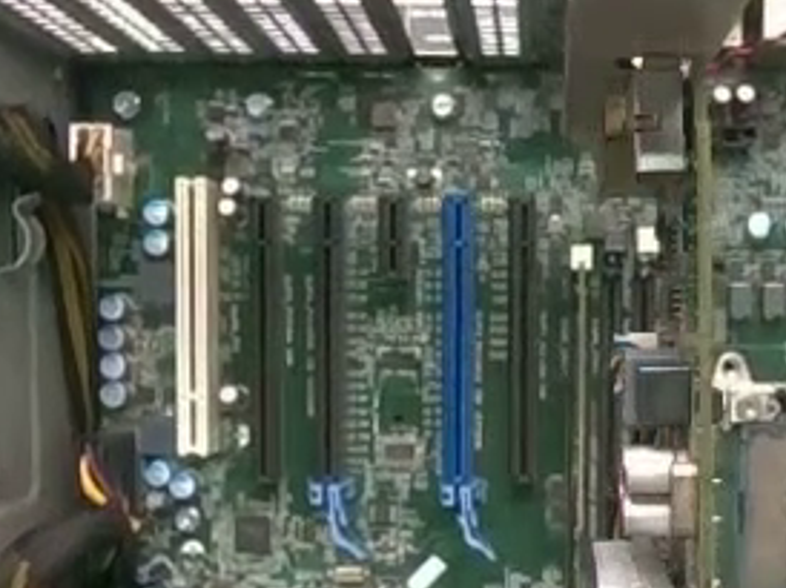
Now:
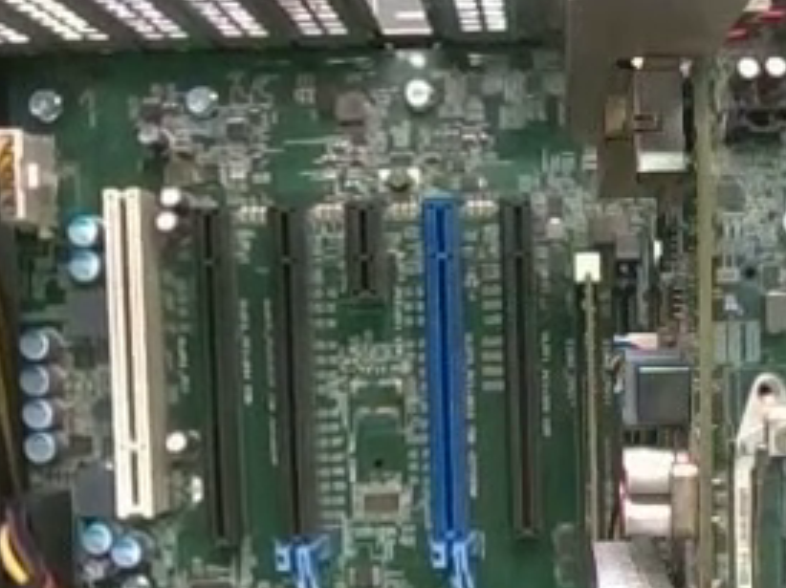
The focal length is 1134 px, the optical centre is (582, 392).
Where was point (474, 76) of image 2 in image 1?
[491, 92]
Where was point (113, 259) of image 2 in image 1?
[181, 237]
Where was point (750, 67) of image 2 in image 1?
[723, 93]
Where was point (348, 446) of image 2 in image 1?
[373, 402]
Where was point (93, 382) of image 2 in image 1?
[157, 341]
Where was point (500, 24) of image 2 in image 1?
[515, 51]
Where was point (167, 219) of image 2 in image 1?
[227, 205]
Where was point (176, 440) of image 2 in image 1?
[228, 392]
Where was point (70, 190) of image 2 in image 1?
[144, 177]
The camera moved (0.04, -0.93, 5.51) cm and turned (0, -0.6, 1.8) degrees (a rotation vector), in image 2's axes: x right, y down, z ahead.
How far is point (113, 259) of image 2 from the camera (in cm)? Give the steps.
Match in image 1: (181, 237)
Lens distortion: small
Corrected for the turn = (181, 237) rotated by (0, 0.6, -1.8) degrees = (190, 250)
Shift in x = 190 - 113 = 77 px
Pixels from centre = 190 - 582 = -392 px
Depth = (focal length * move right - pixels from centre * move ahead) / shift = (1134 * 0.04 - (-392) * 5.51) / 77 = (45.36 - (-2159.92)) / 77 = 2205.28 / 77 = 28.6 cm
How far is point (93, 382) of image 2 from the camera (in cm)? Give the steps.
Match in image 1: (157, 341)
Lens distortion: small
Corrected for the turn = (157, 341) rotated by (0, 0.6, -1.8) degrees = (169, 354)
Shift in x = 169 - 93 = 76 px
Pixels from centre = 169 - 582 = -413 px
Depth = (focal length * move right - pixels from centre * move ahead) / shift = (1134 * 0.04 - (-413) * 5.51) / 76 = (45.36 - (-2275.63)) / 76 = 2320.99 / 76 = 30.5 cm
